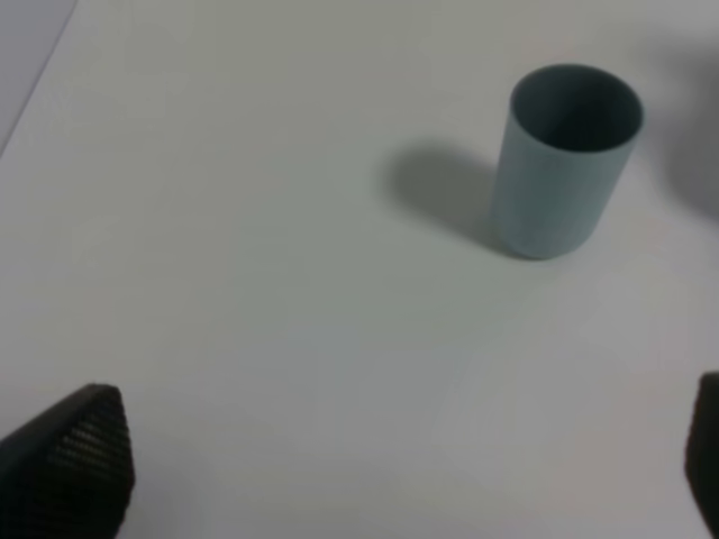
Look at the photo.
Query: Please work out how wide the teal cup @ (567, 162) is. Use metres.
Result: 0.063 metres
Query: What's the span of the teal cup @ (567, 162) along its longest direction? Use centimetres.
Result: 11.3 centimetres
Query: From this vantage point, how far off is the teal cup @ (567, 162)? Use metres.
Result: 0.342 metres
